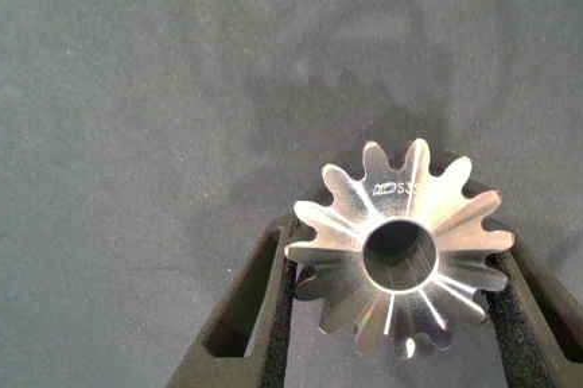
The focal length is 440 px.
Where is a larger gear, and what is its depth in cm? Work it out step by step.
Pixel: (403, 271)
Edges: (341, 169), (453, 322)
Apparent size = √((453 − 341)² + (322 − 169)²) = 190 px
True size ≈ 4.4 cm
Depth = focal length × true size ÷ apparent size = 440 × 4.4 ÷ 190 = 10.2 cm
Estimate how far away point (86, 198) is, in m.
0.141
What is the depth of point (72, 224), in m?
0.144
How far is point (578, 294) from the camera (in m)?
0.162
